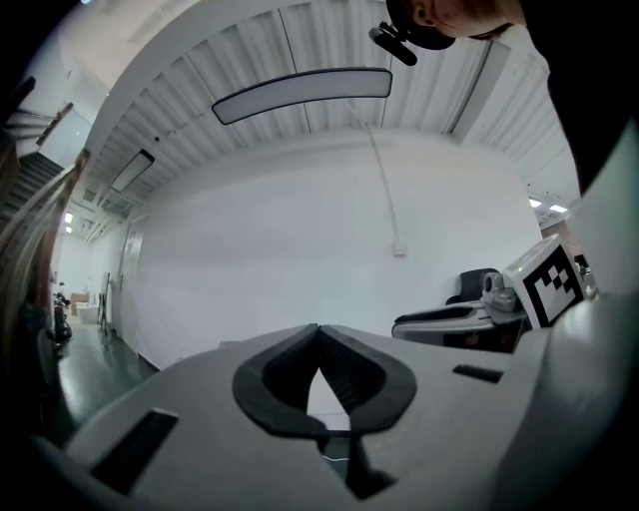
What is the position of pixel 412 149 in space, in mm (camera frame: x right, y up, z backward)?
(872, 938, -1060)

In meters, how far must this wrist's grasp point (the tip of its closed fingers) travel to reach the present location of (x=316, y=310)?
0.815

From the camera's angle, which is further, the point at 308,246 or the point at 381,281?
the point at 308,246

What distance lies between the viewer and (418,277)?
0.816m

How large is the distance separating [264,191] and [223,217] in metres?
0.427

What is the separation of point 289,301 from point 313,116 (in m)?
1.602

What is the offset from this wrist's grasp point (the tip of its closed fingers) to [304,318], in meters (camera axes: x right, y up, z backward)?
(-0.082, -0.349, -0.757)

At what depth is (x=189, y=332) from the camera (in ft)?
3.134

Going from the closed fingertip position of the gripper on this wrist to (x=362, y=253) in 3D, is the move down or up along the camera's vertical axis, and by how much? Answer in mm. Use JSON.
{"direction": "up", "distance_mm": 52}

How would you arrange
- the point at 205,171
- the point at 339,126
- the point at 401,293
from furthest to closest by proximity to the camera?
1. the point at 205,171
2. the point at 339,126
3. the point at 401,293

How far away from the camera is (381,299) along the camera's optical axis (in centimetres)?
82.3

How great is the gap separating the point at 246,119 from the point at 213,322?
181.1 centimetres

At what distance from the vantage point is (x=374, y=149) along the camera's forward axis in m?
1.109

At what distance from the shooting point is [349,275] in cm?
88.9

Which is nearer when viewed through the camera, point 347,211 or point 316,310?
point 316,310

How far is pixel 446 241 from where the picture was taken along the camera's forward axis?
0.836 m

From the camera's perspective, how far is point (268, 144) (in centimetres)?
133.3

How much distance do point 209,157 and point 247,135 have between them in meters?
0.612

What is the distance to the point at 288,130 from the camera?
125.6 cm

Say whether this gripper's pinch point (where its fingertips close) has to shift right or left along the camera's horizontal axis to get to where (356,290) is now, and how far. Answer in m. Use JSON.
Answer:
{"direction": "right", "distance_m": 0.233}

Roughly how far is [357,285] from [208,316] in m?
1.128

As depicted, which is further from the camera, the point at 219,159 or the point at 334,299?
the point at 219,159

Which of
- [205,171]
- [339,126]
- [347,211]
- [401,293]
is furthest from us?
[205,171]

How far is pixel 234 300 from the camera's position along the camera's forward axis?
965 mm

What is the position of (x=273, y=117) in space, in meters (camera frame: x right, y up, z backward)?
(-0.405, 1.277, -1.099)

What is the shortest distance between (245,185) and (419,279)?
1.552 metres

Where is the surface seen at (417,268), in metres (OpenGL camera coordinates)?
(0.632, -0.101, -0.830)
